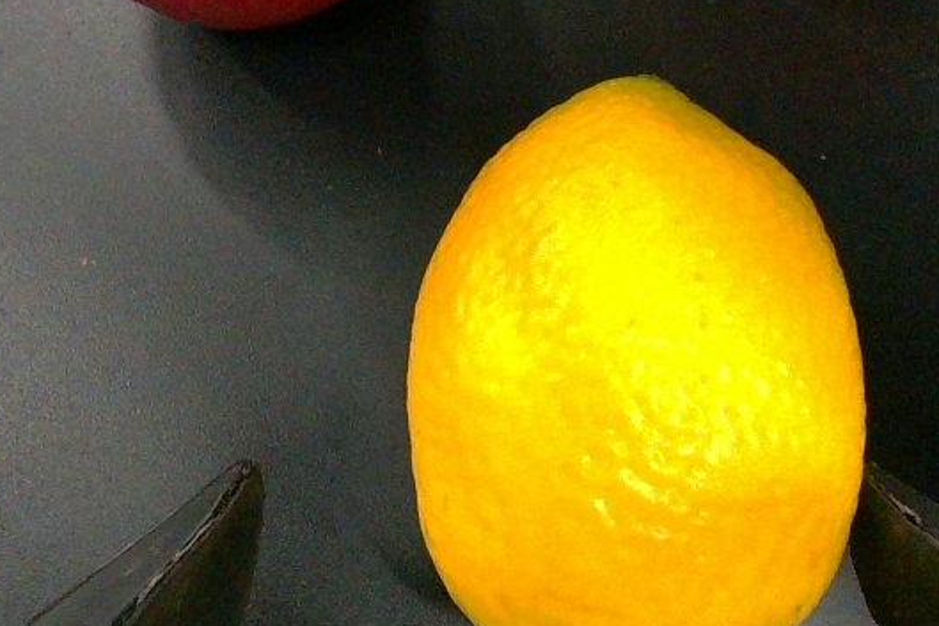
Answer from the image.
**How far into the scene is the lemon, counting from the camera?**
3.1 inches

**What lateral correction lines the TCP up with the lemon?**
0.4 inches to the right

